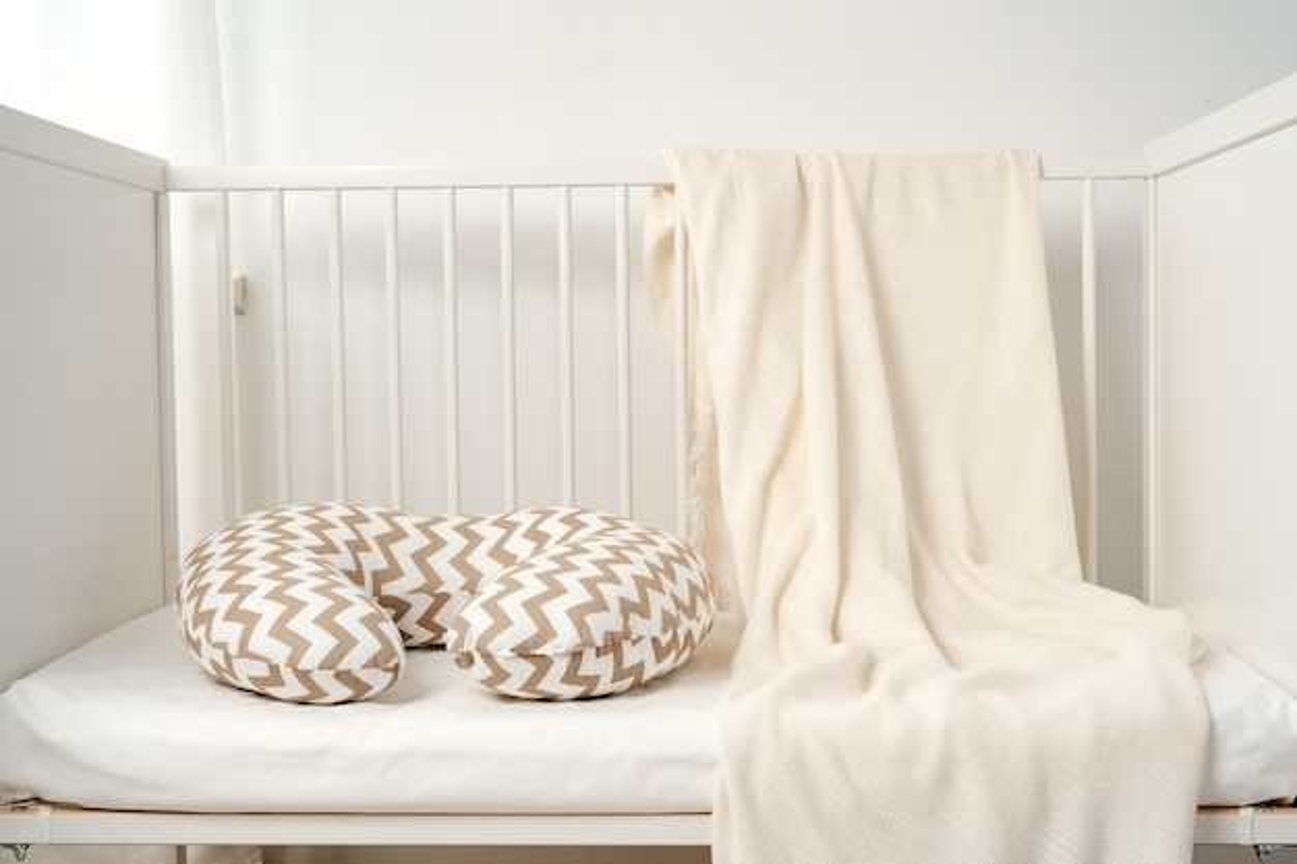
Can you measure the vertical wooden slat at (1153, 394) to the crib railing at (492, 340)?
About 0.84 meters.
Check the length of the nursing pillow at (355, 591).
About 0.52 meters.
Estimate the physical length of the top rail of crib at (556, 179) from the picture.
About 1.17 meters.
